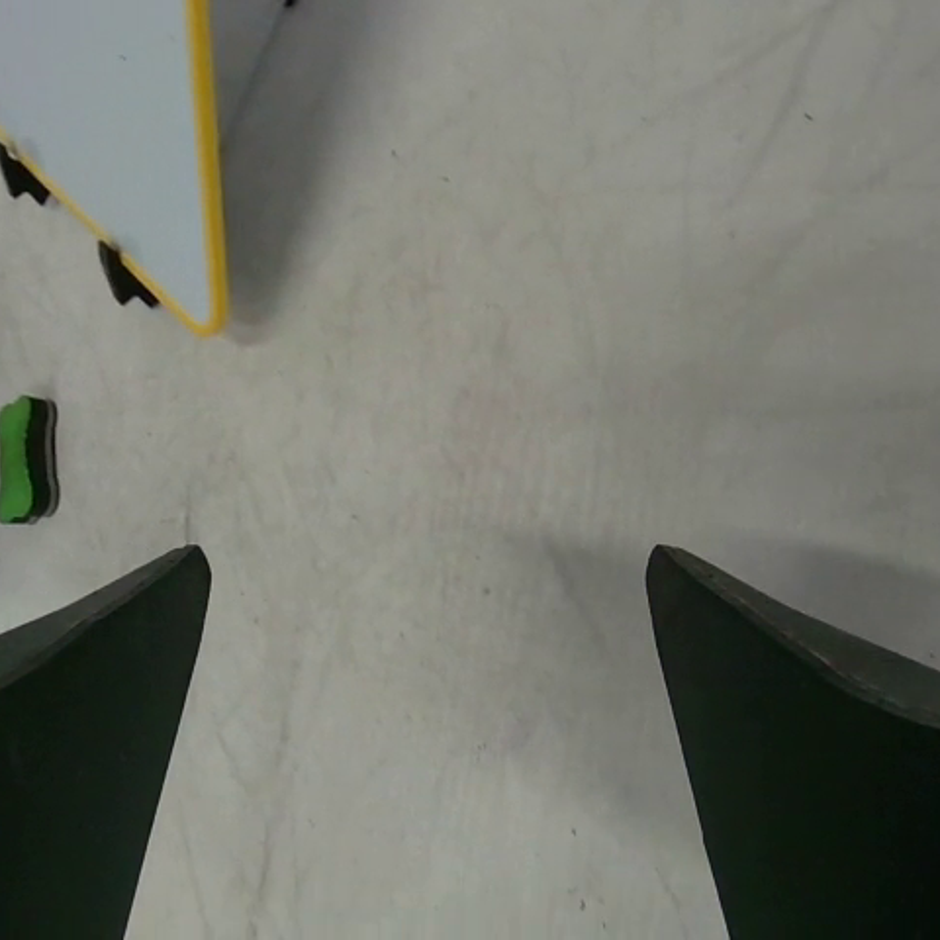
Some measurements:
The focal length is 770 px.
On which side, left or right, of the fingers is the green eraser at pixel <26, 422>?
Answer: Left.
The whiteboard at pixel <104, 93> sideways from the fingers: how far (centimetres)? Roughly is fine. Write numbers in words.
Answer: Left: fourteen centimetres.
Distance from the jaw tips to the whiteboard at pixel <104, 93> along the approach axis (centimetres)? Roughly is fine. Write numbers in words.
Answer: Twenty-five centimetres.
